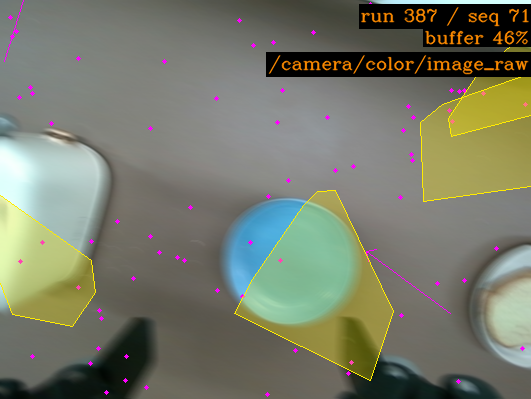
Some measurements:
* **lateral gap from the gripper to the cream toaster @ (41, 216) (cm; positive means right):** -26.3
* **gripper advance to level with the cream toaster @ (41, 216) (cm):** 22.3
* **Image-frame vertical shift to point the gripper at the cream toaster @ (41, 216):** up
